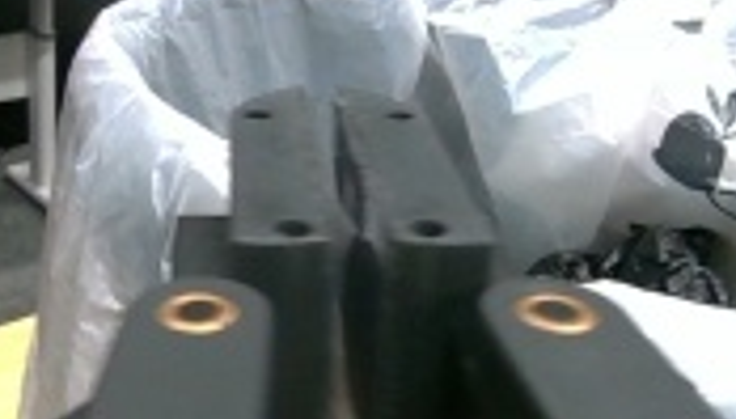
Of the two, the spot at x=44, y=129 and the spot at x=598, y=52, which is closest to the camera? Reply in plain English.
The spot at x=598, y=52, by the look of it.
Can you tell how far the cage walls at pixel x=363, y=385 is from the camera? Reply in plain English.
I don't see any cage walls in this image.
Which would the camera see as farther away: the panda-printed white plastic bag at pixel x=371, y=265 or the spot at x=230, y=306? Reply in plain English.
I can't answer that: there isn't a panda-printed white plastic bag in the photo.
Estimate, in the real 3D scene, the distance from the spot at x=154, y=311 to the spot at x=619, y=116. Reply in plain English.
Roughly 21.8 cm in a straight line.
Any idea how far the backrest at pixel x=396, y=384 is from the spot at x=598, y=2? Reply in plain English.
I can't tell, because I don't see any backrest.
